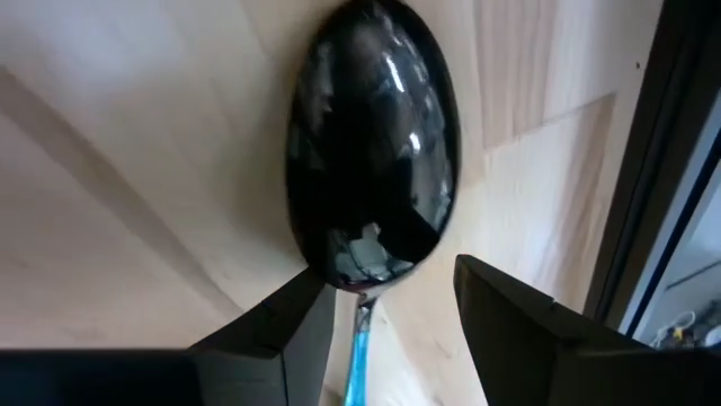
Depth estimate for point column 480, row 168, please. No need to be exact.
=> 11 cm
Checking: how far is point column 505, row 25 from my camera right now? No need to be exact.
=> 9 cm
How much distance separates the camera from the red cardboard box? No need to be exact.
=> Not in frame
